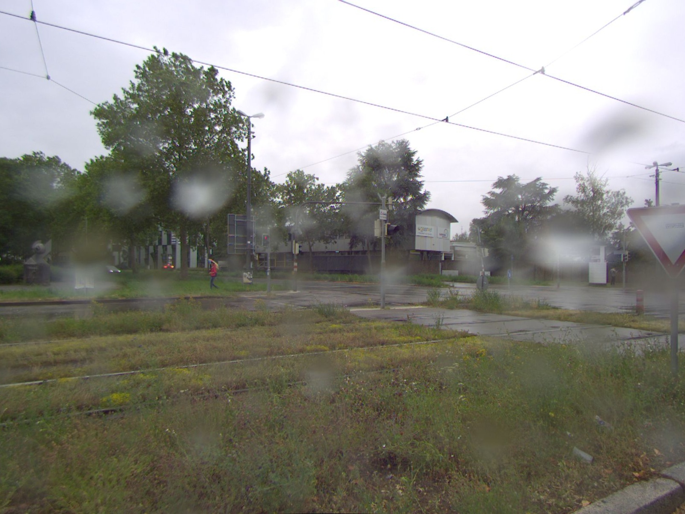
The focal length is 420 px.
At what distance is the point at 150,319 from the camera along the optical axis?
9.13m

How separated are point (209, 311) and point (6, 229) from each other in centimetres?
4678

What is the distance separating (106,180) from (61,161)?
44179 mm

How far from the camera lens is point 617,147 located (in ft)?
15.3

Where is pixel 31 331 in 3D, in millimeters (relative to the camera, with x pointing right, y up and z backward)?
(-6032, -1389, -8017)

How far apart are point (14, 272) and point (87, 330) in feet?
91.7

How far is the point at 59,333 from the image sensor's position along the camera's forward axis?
8.05m

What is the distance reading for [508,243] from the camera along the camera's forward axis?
5177cm

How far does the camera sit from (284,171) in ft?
188

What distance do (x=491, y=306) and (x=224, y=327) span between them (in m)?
9.37

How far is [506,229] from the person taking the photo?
5041 centimetres

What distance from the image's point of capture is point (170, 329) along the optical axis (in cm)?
849

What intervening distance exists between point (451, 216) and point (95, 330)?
62.1 meters

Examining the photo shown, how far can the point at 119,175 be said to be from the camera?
105ft

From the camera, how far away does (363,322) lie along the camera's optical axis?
32.8 ft

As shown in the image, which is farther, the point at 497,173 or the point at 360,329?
the point at 497,173

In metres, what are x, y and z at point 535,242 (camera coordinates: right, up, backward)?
(34.42, 2.46, -76.15)

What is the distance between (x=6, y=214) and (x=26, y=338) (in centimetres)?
4498

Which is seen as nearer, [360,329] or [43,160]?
[360,329]

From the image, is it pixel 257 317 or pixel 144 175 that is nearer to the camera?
pixel 257 317

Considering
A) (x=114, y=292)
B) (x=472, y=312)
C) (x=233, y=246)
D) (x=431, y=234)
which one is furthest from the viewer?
(x=431, y=234)

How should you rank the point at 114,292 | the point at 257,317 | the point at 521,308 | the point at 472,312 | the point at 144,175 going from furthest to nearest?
the point at 144,175 → the point at 114,292 → the point at 521,308 → the point at 472,312 → the point at 257,317

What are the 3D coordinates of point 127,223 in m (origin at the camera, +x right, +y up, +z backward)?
(-19.20, 2.86, -37.09)
